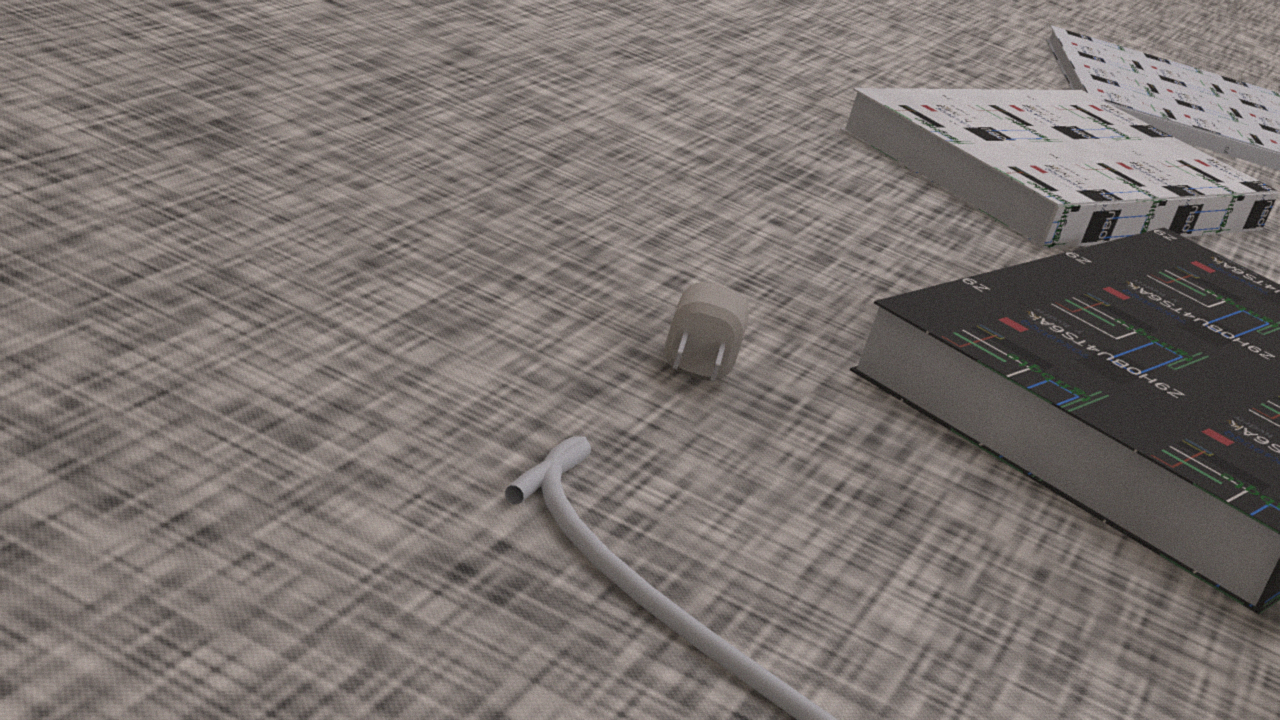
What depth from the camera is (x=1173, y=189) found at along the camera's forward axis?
91.6cm

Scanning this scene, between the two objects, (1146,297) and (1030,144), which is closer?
(1146,297)

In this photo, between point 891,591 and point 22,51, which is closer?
point 891,591

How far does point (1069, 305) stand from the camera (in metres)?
0.704

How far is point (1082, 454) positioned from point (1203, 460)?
0.038m

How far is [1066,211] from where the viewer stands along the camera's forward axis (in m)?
0.845

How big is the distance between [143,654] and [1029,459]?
0.322 metres

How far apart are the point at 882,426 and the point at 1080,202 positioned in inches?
10.59

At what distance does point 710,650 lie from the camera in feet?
1.548

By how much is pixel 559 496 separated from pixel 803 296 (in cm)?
22.6

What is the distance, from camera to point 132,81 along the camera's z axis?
0.724 m

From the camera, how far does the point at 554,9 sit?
38.79 inches

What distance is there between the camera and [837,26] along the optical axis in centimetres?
112.6

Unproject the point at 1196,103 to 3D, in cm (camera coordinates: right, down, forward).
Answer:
(34.5, -15.9, 115.9)

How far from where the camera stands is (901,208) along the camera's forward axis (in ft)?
2.774

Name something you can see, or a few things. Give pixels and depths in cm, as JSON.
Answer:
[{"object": "plug", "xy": [706, 331], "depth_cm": 61.3}]

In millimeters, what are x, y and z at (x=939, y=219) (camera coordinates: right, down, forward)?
(136, -64, 846)

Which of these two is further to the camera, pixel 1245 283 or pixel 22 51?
pixel 1245 283
